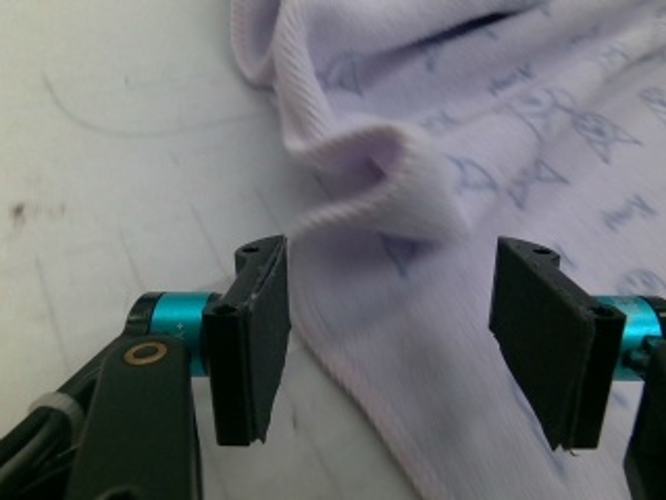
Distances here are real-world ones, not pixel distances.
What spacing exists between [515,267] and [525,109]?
112mm

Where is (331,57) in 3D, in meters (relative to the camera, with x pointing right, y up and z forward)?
(0.000, 0.064, 0.151)

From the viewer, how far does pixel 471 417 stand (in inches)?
4.37

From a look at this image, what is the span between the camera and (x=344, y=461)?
3.93 inches

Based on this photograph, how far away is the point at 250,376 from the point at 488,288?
73 mm

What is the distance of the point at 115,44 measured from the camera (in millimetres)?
162

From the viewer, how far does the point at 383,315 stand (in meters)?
0.122

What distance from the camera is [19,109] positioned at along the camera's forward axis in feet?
0.453

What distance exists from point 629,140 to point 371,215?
0.503 ft

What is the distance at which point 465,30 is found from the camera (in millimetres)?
183

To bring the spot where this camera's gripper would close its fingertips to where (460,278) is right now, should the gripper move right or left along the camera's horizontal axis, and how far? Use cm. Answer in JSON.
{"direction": "right", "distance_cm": 2.1}

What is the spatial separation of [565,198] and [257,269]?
0.424 feet

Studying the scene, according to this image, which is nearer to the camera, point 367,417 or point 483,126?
point 367,417

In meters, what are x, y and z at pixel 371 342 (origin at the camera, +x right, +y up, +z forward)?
(0.010, -0.024, 0.117)

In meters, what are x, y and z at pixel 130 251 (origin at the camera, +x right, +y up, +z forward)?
(-0.053, 0.000, 0.119)

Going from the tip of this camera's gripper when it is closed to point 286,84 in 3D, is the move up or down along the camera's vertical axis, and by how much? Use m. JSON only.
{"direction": "up", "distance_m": 0.053}

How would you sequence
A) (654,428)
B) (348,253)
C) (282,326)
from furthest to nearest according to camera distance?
(348,253)
(282,326)
(654,428)

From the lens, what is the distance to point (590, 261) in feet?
0.484

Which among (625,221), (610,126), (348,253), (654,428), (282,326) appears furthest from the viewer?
(610,126)

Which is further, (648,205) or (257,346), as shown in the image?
(648,205)

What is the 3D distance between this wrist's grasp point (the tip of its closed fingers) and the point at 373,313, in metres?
0.013

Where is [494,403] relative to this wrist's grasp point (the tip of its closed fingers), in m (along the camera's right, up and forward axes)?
(0.028, -0.032, 0.001)

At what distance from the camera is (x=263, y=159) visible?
145 millimetres

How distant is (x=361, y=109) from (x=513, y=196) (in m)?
0.061

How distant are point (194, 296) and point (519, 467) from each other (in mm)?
86

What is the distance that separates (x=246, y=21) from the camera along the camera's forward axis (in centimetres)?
16.6
